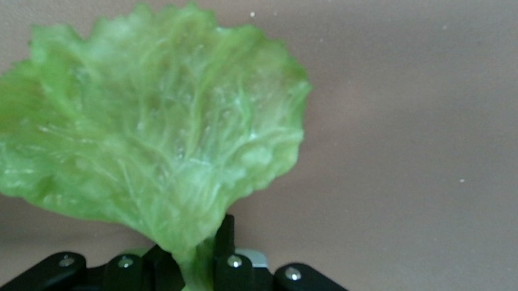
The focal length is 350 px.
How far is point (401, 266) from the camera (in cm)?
17.4
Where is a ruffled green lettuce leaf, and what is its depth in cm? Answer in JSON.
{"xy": [146, 153], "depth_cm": 11.8}
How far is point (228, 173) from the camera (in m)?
0.122
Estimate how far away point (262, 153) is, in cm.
12.7
